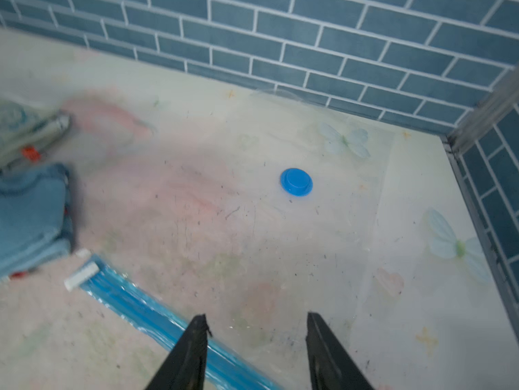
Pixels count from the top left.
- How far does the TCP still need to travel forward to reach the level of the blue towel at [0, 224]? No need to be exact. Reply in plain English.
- Projected onto the approach axis, the distance from the fingertips to the blue towel at [0, 224] comes to 15 cm.
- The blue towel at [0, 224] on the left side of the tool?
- yes
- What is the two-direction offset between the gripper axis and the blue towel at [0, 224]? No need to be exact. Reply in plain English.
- The alignment correction needed for the blue towel at [0, 224] in the gripper's frame is 29 cm left and 6 cm down.
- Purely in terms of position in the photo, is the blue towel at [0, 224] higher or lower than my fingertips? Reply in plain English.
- In the photo, the blue towel at [0, 224] appears higher than the fingertips.
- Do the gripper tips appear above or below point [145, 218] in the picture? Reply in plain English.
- In the picture, the gripper tips are below point [145, 218].
